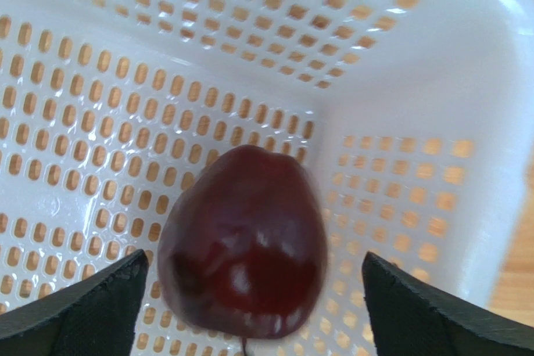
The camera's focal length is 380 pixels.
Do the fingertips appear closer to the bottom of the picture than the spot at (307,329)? no
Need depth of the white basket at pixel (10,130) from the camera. 190 mm
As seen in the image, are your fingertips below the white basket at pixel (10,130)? yes
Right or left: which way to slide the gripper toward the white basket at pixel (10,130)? left
